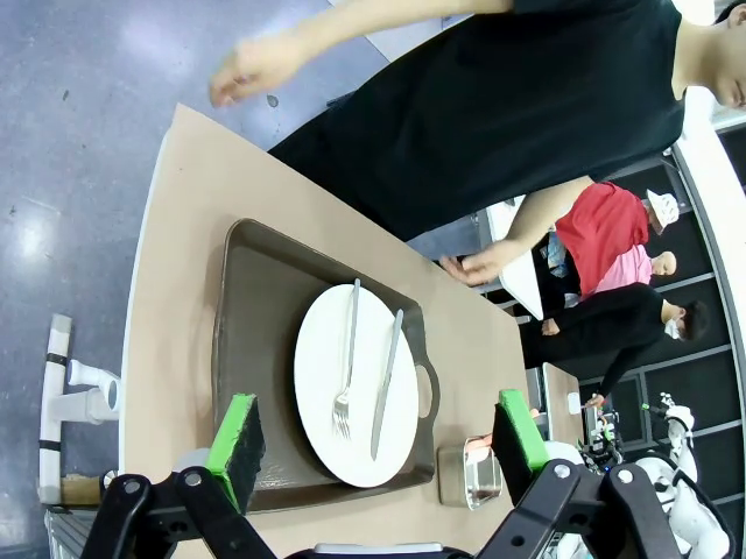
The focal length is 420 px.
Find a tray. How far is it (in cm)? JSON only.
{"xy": [275, 276], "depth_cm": 46.9}
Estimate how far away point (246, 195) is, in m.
0.46
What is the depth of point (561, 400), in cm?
216.6
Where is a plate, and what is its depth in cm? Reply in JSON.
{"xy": [322, 346], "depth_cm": 47.6}
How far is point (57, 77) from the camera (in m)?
0.99
